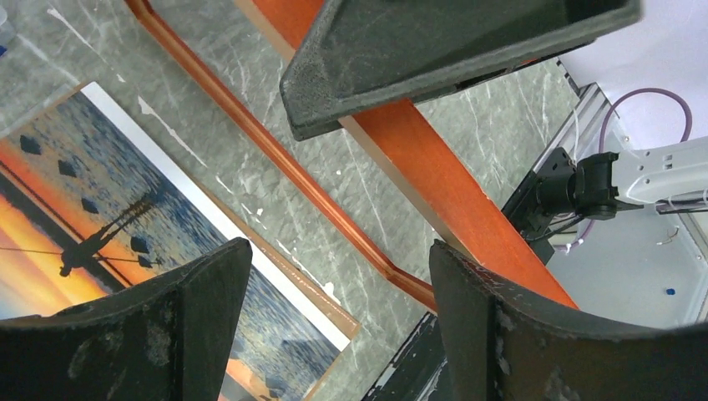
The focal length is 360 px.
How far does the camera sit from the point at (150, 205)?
About 37.0 cm
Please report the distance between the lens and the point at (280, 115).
About 44.2 cm
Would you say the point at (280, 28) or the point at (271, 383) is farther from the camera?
The point at (271, 383)
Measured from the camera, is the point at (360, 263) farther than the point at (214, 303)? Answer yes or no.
Yes
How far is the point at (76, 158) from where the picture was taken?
About 34.9 cm
